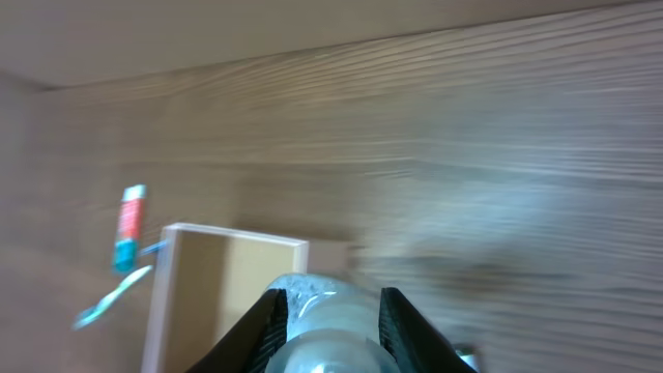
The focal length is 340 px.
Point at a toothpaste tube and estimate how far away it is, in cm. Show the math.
Position in the image: (135, 193)
Edges: (122, 273), (134, 186)
Apparent span = √((134 − 122)² + (273 − 186)²) = 88 px
Real span ≈ 15.6 cm
Distance = focal length × real span / apparent span = 340 × 15.6 / 88 = 60.3 cm
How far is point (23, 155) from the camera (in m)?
0.846
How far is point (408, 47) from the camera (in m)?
0.405
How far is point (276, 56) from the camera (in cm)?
50.1
